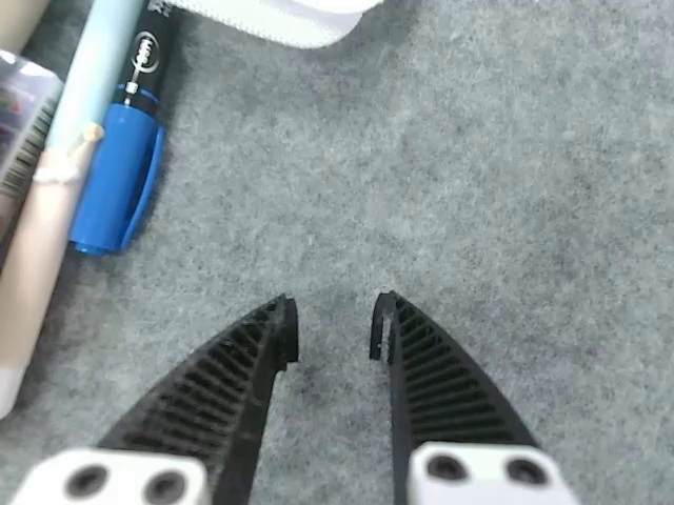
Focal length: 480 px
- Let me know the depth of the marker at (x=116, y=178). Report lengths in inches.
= 4.8
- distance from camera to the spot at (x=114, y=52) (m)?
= 0.127
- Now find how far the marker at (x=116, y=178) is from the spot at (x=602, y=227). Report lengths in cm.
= 14.6
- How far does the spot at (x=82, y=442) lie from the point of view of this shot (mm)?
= 126
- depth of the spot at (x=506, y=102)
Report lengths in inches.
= 6.0
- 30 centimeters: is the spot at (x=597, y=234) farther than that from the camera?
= No.
